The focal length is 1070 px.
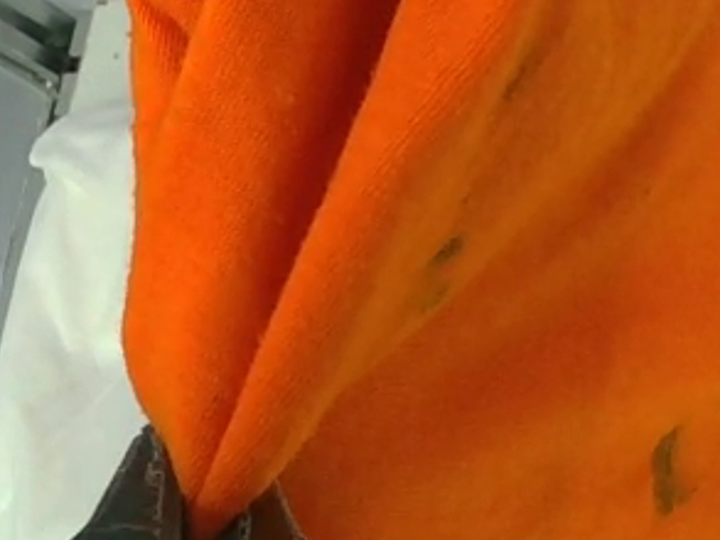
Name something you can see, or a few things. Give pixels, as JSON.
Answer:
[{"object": "orange shirt", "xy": [541, 234]}]

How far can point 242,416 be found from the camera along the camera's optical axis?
10.9 centimetres

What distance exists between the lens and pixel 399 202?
4.34 inches

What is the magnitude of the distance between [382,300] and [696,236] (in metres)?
0.085

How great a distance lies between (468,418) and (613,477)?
4.2 centimetres

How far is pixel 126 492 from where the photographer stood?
11.8cm

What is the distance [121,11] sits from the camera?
460mm

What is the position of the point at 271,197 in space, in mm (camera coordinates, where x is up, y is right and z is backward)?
(8, -10, -112)

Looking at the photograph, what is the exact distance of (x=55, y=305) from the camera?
40.4 centimetres

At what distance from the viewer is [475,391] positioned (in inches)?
6.30

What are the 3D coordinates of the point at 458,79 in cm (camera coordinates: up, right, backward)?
(1.9, 0.9, -11.0)

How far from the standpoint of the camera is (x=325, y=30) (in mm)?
113

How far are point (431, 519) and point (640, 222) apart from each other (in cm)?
5.7

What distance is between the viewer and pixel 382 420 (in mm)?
147
